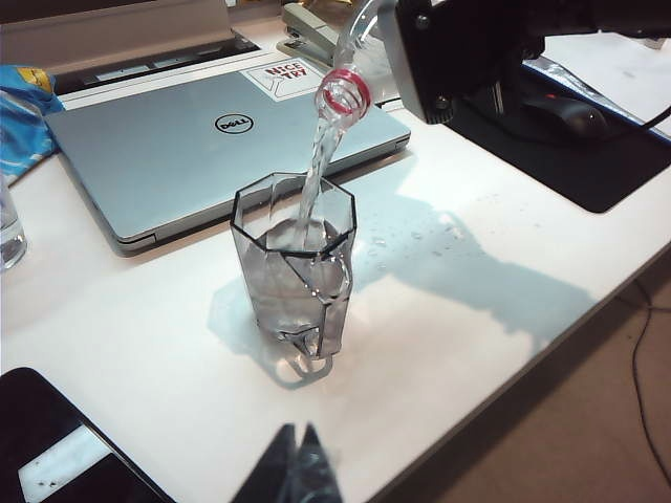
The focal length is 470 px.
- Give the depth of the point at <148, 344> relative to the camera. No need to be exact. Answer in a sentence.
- I'd say 34cm.
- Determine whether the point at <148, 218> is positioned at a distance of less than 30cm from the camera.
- No.
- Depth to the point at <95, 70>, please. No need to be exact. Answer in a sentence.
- It's 63cm away.
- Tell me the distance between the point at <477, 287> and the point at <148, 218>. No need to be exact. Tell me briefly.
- Just about 28cm.
